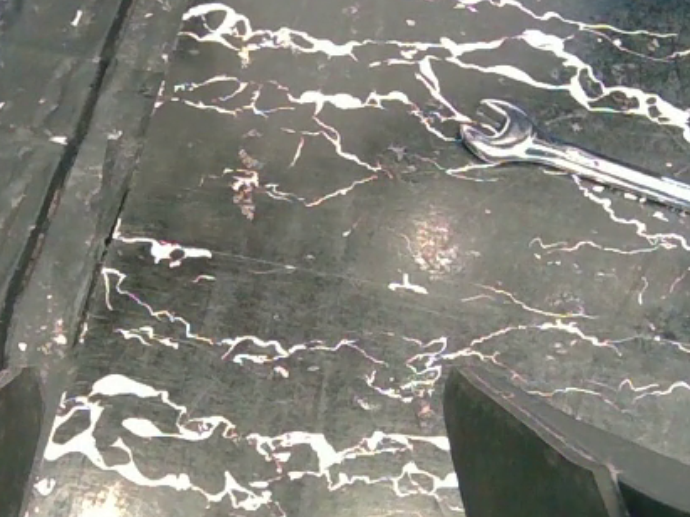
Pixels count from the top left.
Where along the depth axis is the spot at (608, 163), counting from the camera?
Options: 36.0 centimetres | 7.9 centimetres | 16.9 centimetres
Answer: 36.0 centimetres
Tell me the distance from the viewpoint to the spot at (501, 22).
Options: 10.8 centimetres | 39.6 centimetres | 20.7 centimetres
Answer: 39.6 centimetres
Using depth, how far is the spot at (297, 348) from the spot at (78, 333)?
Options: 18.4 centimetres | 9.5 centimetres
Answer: 9.5 centimetres
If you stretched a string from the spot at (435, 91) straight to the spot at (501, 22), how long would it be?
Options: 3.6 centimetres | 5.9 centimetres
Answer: 5.9 centimetres
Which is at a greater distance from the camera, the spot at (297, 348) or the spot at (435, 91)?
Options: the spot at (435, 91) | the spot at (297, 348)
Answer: the spot at (435, 91)
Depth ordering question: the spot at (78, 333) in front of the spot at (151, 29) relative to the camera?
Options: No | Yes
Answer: Yes
